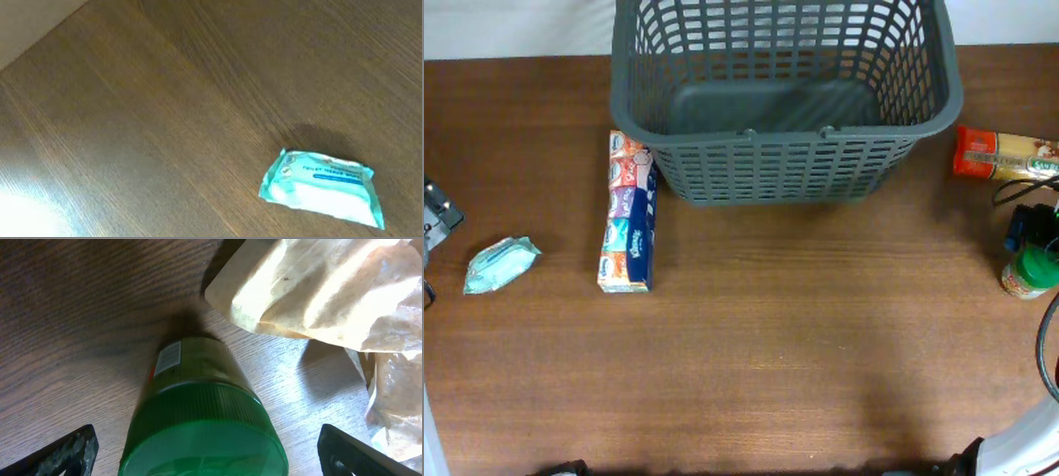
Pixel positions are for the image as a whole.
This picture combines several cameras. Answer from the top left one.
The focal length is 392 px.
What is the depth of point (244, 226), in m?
0.43
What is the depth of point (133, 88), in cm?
49.5
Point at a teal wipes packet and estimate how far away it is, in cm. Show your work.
Location: (324, 185)
Edge pixels: (267, 172), (378, 198)
Span in pixels = sqrt((378 - 267)^2 + (198 - 172)^2) = 114 px
Physical span ≈ 11.5 cm
Distance from the camera = focal length * physical span / span in pixels = 392 * 11.5 / 114 = 39.5 cm
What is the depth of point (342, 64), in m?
0.47
